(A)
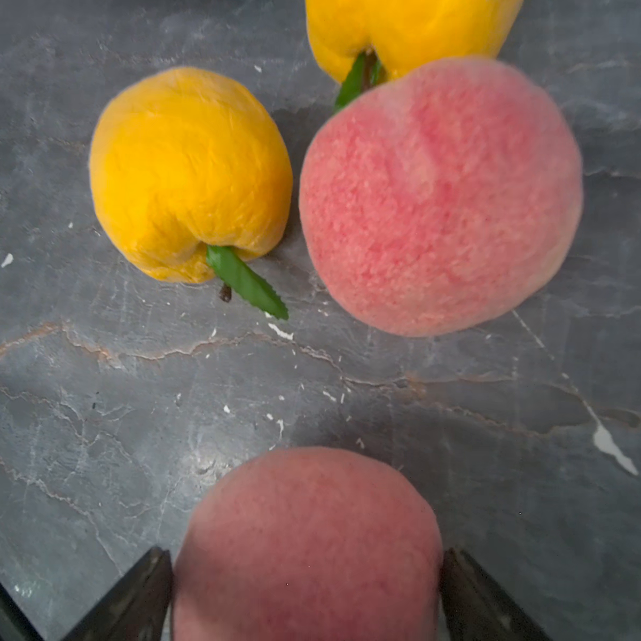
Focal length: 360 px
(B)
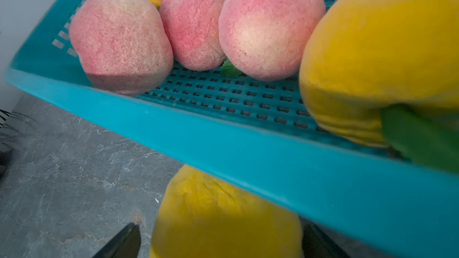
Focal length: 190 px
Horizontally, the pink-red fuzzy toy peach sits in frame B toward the left.
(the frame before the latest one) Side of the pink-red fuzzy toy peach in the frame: right.
